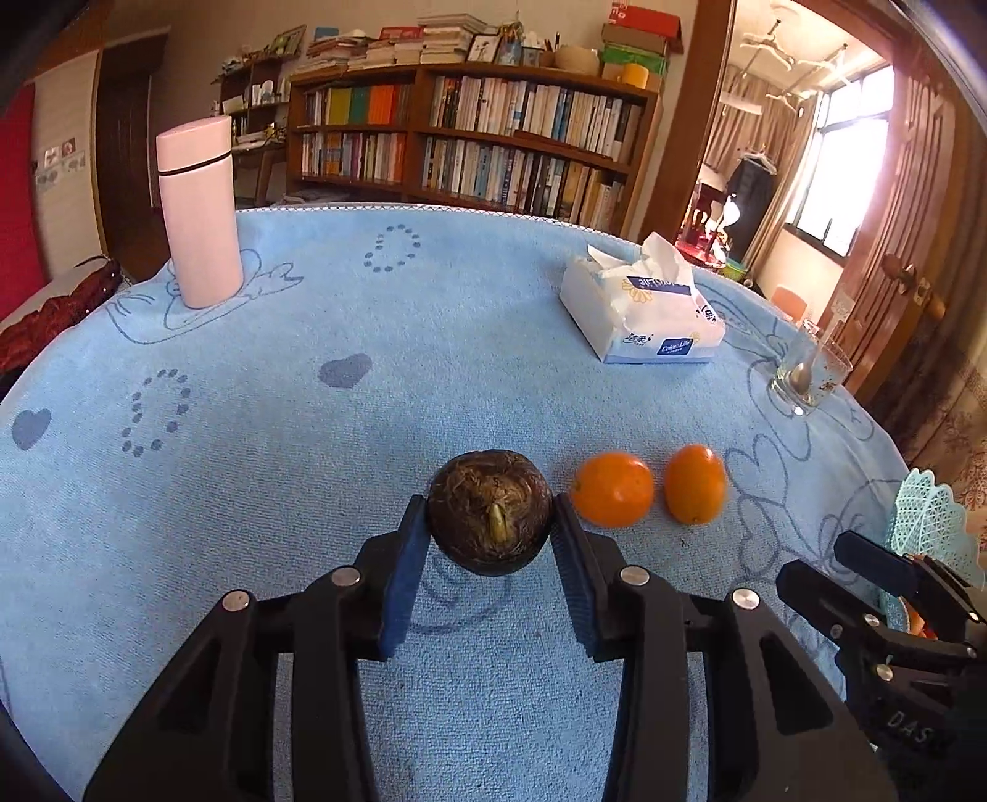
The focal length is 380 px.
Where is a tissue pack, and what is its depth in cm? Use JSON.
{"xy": [639, 313], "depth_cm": 25.2}
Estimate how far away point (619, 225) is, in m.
1.011
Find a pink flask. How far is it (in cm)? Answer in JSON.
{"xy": [217, 282], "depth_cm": 24.7}
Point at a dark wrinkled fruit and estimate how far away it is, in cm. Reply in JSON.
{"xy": [488, 500], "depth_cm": 10.5}
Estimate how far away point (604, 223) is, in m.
1.032
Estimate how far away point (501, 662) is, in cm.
12.5
